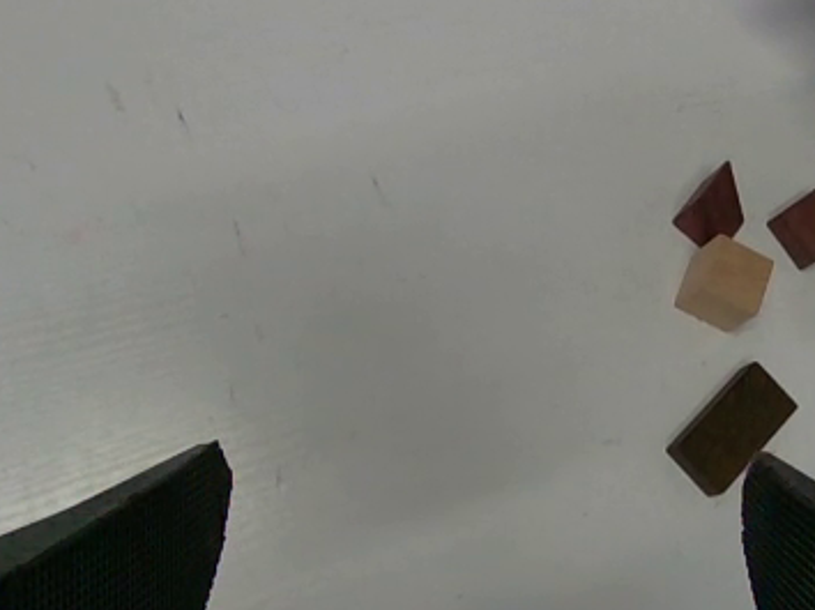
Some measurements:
In standard image coordinates, where y grows downward, which of the dark brown wood block at <714, 450> or the light tan block at <726, 281> has the larger y value? -> The dark brown wood block.
Would pushing the dark reddish-brown block at <710, 215> toward the gripper mean moving it leftward in the camera's view? -> Yes.
If a loop walks image rows from top to bottom, which of the light tan block at <726, 281> or the dark brown wood block at <714, 450> does it hit last? -> The dark brown wood block.
